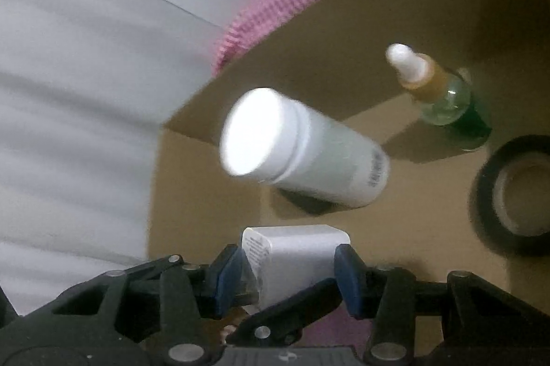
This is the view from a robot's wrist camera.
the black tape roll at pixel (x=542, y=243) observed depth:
0.153 m.
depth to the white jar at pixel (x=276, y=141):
0.188 m.
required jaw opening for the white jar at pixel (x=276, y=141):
0.051 m.
